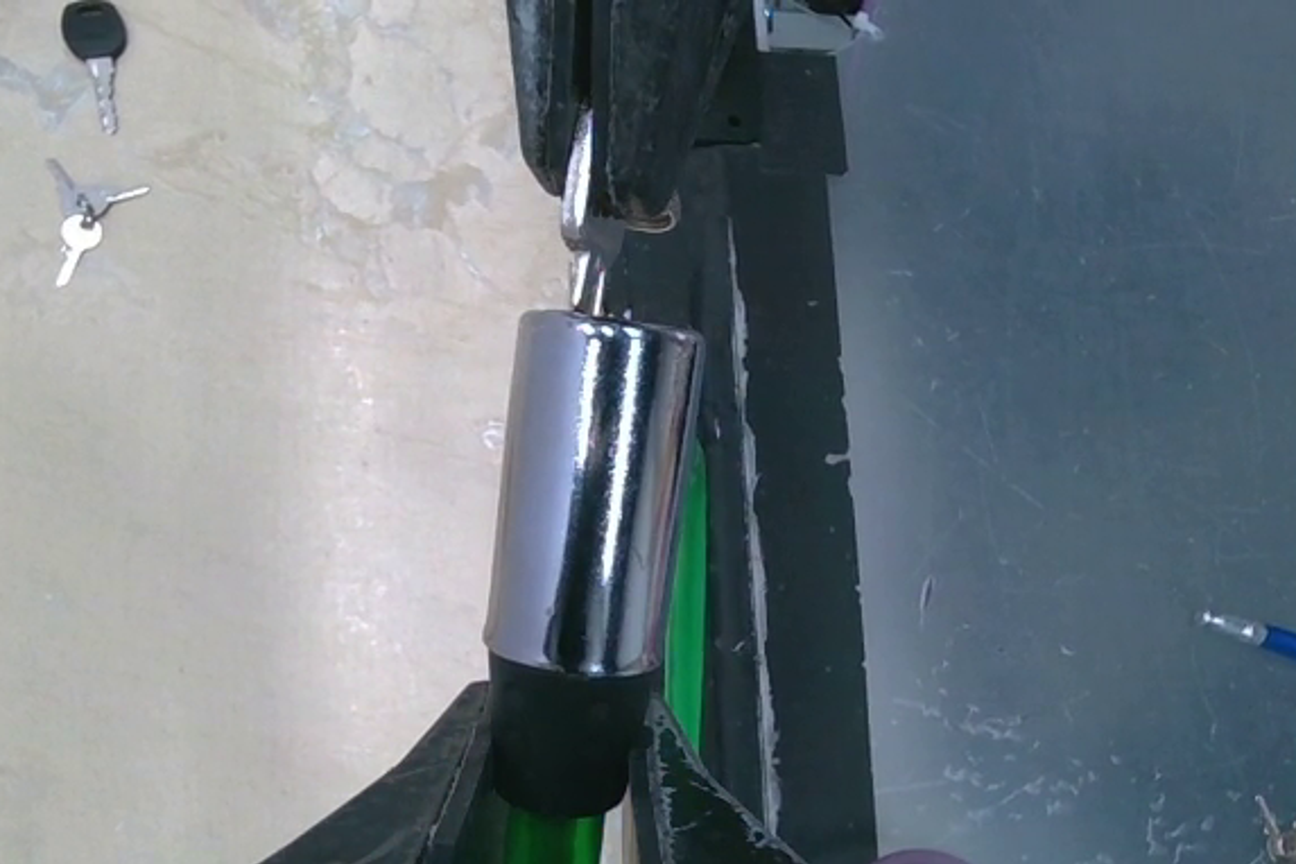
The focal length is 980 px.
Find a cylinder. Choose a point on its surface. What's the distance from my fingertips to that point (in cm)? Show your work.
Where the fingertips would meet: at (568, 711), depth ≈ 14.8 cm
Cylinder: at (602, 405), depth ≈ 10.5 cm
Forward = object depth − fingertip depth = 10.5 − 14.8 = -4.3 cm
Right of the fingertips ≈ 0.6 cm
Down from the fingertips ≈ -4.0 cm
Distance = √(forward² + right² + down²) = √((-4.3)² + 0.6² + (-4.0)²) = 5.9 cm
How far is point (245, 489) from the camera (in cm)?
42.1
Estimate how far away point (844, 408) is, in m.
0.46
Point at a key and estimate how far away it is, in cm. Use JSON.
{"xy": [82, 227], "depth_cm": 43.0}
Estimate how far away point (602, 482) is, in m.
0.11
